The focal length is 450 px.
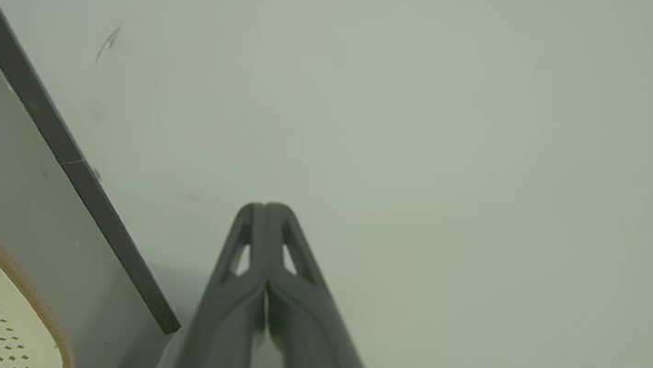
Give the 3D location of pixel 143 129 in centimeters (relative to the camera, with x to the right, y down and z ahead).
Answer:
(-25.7, -7.5, 60.8)

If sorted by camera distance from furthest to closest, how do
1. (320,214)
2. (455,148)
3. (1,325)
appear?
(320,214), (455,148), (1,325)

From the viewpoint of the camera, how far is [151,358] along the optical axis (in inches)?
26.72

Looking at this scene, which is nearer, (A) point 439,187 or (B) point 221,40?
(B) point 221,40

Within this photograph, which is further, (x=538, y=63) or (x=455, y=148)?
(x=455, y=148)

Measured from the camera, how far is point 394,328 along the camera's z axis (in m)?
0.83

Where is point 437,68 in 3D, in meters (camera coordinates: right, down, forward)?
(0.129, -0.134, 0.534)

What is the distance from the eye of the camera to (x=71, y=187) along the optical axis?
663 millimetres

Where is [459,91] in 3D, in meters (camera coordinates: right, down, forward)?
(0.157, -0.109, 0.549)

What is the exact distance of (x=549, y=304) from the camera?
750mm

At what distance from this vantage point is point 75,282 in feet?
2.14

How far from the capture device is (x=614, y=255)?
0.68 meters

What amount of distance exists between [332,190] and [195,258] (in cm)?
28.4

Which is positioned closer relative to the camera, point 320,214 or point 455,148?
point 455,148

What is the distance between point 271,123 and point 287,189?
0.362 ft

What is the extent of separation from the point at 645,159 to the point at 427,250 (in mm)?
299

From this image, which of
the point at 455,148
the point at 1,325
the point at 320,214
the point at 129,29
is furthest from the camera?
the point at 320,214

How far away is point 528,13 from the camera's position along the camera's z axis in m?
0.49

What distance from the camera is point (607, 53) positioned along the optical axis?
1.665ft

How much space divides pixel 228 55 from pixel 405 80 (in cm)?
21.6

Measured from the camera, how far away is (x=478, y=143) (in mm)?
589

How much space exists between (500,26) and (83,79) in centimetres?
52.1

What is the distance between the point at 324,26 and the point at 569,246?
466 mm
